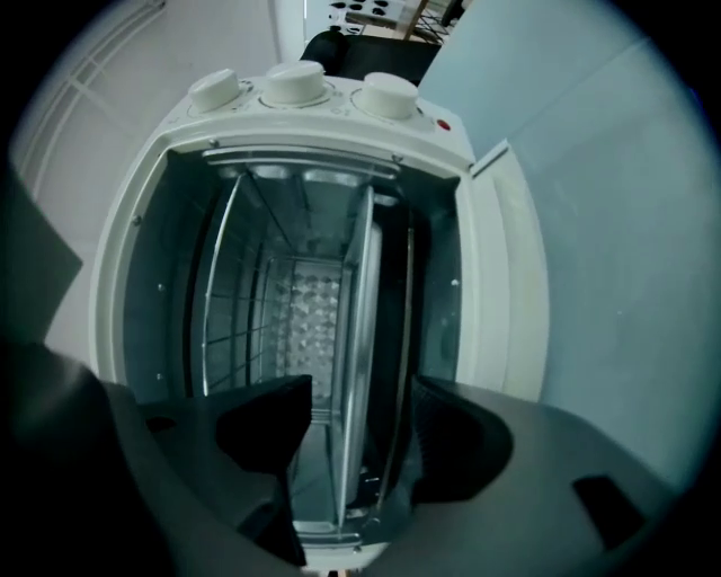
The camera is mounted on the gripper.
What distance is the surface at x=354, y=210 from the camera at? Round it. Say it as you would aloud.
fifteen centimetres

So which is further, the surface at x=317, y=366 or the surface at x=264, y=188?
the surface at x=317, y=366

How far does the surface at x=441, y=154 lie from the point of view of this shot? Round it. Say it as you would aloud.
nine centimetres

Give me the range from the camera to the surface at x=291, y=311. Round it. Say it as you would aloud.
thirty-one centimetres

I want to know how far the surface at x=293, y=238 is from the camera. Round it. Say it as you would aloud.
twenty-three centimetres

